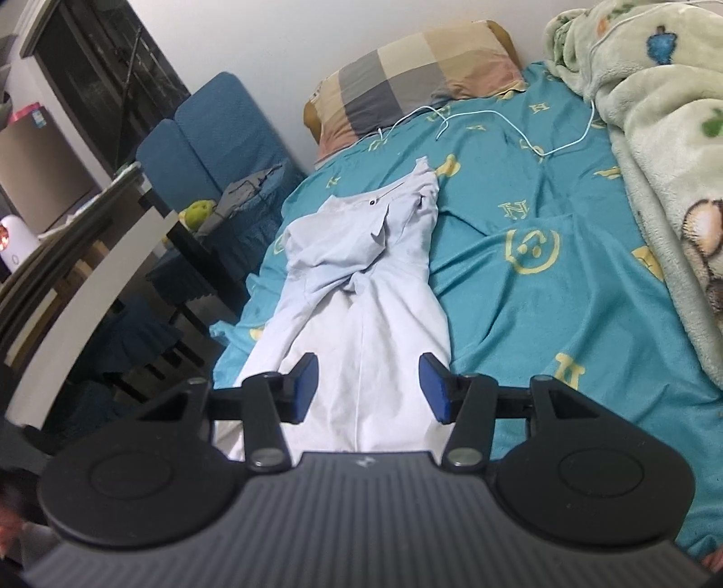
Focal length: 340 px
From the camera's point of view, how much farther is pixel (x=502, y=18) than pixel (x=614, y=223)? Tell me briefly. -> About 607 millimetres.
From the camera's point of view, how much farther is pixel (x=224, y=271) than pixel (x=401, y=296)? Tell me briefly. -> About 657 millimetres.
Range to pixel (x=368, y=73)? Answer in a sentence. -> It's roughly 984 millimetres from the lens.
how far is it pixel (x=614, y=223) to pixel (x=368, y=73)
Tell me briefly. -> ~962 millimetres
